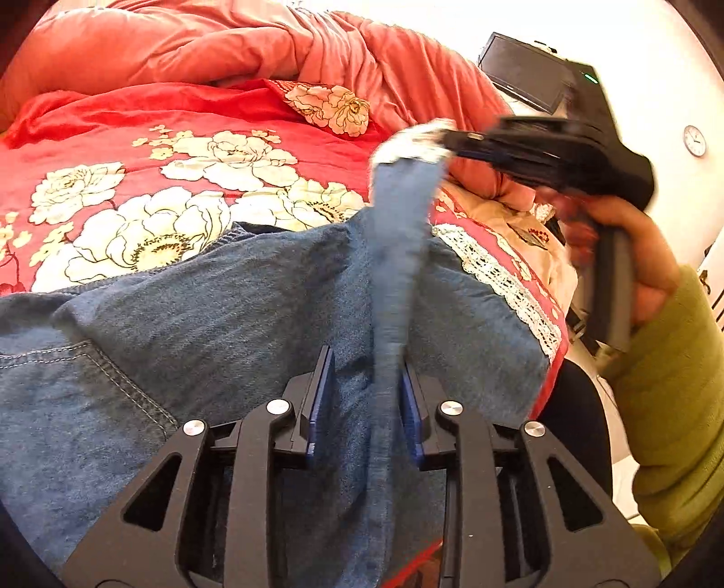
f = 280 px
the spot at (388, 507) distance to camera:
8.2 cm.
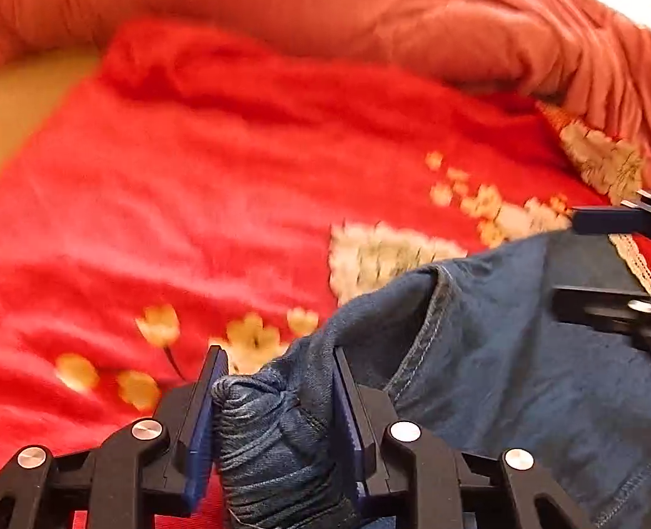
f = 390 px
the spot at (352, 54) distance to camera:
40.0 cm.
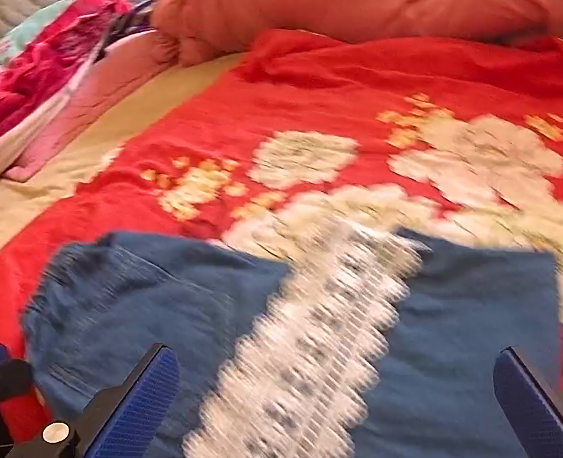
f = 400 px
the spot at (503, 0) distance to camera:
41.8 cm.
